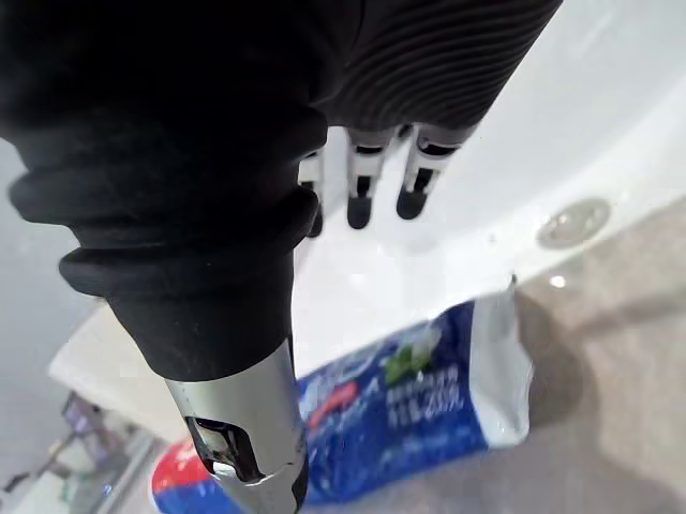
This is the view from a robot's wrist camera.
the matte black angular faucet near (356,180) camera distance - Not found.
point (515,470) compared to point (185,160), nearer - Point (185,160).
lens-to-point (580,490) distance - 0.128m.
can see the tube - YES.
